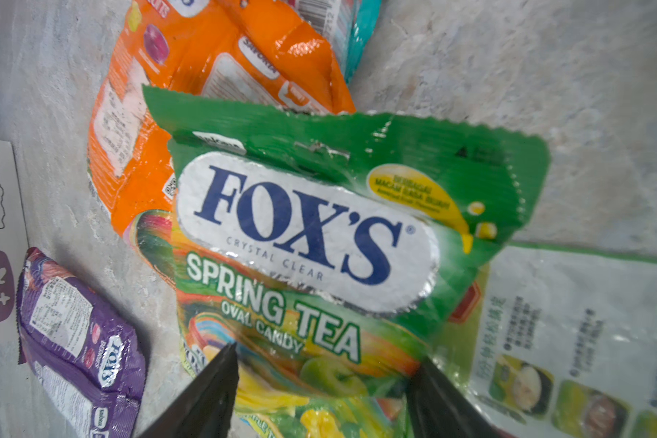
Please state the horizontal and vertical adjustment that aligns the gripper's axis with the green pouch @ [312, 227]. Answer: Left by 0.2 inches / up by 2.0 inches
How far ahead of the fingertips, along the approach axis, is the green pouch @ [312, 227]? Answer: 0.3 inches
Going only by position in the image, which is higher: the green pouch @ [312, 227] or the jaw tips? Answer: The green pouch @ [312, 227]
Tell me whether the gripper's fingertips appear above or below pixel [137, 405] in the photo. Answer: Above
